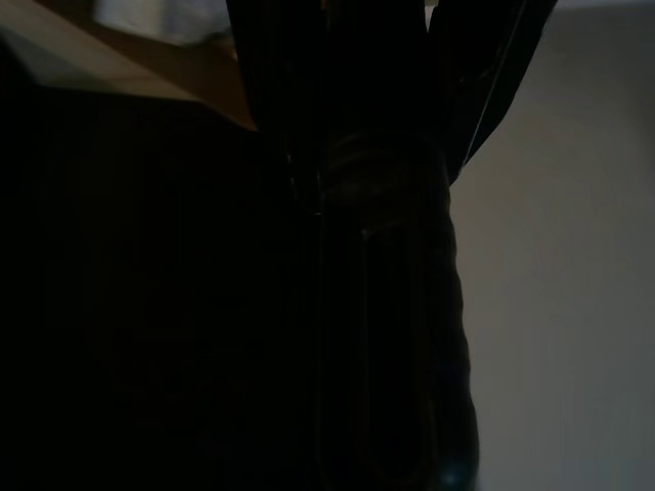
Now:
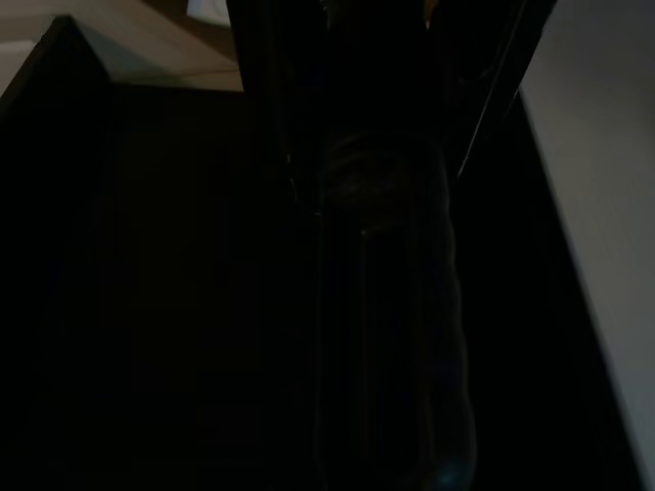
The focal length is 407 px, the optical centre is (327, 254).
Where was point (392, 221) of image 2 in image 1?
on the gripper
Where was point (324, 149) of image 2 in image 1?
on the gripper
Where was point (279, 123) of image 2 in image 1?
on the gripper
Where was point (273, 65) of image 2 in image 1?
on the gripper
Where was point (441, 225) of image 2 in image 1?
on the gripper
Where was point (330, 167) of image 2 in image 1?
on the gripper
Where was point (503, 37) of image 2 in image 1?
on the gripper
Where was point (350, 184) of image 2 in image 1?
on the gripper
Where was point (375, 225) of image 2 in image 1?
on the gripper
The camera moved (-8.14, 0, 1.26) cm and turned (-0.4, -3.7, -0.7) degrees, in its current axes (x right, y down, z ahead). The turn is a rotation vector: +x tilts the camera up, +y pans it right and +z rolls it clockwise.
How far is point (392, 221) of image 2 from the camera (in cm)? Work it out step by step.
Same point in image 1: it moves with the camera, so can't triangulate
Depth by eye ≈ 5.7 cm
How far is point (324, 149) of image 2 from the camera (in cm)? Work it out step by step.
Same point in image 1: it moves with the camera, so can't triangulate
Depth by eye ≈ 6.2 cm
